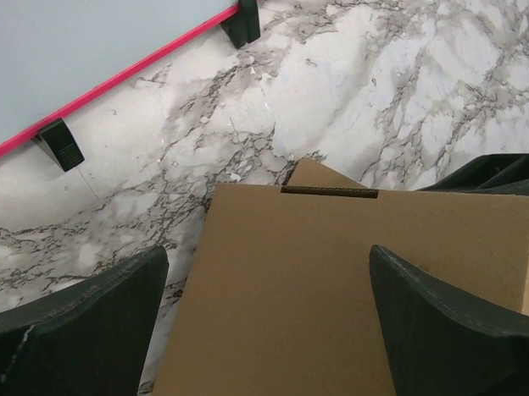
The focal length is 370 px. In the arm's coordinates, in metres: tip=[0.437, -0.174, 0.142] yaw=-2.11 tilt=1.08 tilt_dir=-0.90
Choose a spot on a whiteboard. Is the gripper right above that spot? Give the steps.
Whiteboard: at (18, 54)
Where the gripper would land: (200, 250)
Error right in the picture ≈ -0.090 m
Error up in the picture ≈ 0.088 m
Picture right, in the arm's axes = (cos(yaw), sin(yaw)) = (cos(-2.11), sin(-2.11)) = (-0.513, -0.858)
Picture up, in the arm's axes = (-sin(yaw), cos(yaw)) = (0.858, -0.513)
Move = error right · picture right + error up · picture up = -0.090 · (-0.513, -0.858) + 0.088 · (0.858, -0.513) = (0.122, 0.032) m
Target = tip + move = (0.437, -0.174) + (0.122, 0.032) = (0.559, -0.142) m
Length of the move = √(0.122² + 0.032²) = 0.126 m
Lined up (within 0.02 m)? 0.126 ≥ 0.02, so no
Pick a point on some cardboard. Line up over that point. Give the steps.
Cardboard: at (277, 343)
Where the gripper would land: (200, 250)
Error right in the picture ≈ 0.016 m
Error up in the picture ≈ -0.042 m
Picture right, in the arm's axes = (cos(yaw), sin(yaw)) = (cos(-2.11), sin(-2.11)) = (-0.513, -0.858)
Picture up, in the arm's axes = (-sin(yaw), cos(yaw)) = (0.858, -0.513)
Move = error right · picture right + error up · picture up = 0.016 · (-0.513, -0.858) + (-0.042) · (0.858, -0.513) = (-0.044, 0.008) m
Target = tip + move = (0.437, -0.174) + (-0.044, 0.008) = (0.393, -0.166) m
Length of the move = √((-0.044)² + 0.008²) = 0.045 m
Lined up before moving (within 0.02 m)? 0.045 ≥ 0.02, so no
